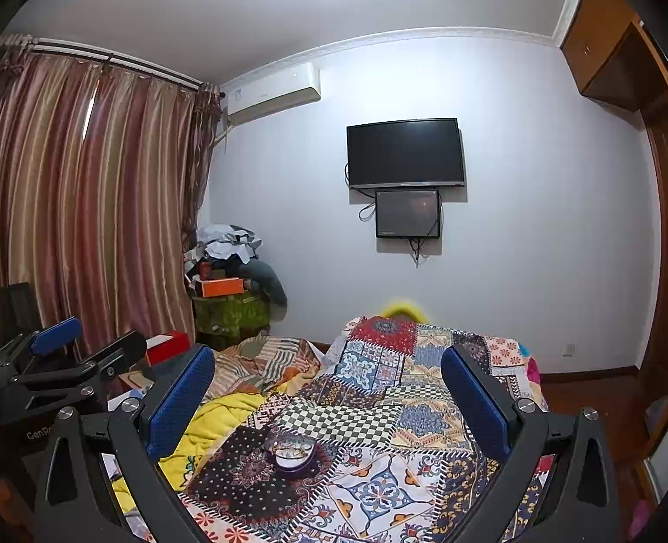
Please report the distance between the lens and the surface at (202, 156). Use m. Format: JSON
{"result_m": 2.01}
Which has the lower depth value, the surface at (344, 455) or the surface at (481, 299)? Format: JSON
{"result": "surface at (344, 455)"}
How long would a straight line from the surface at (481, 299) to the surface at (500, 124) be in m? Format: JSON
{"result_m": 1.13}
